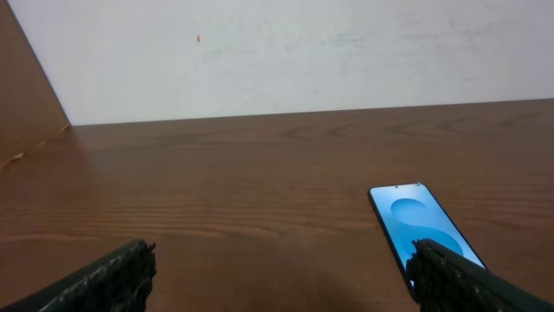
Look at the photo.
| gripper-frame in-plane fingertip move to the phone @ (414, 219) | right 0.150 meters, down 0.127 meters |
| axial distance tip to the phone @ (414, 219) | 0.177 meters |
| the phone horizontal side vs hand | right |
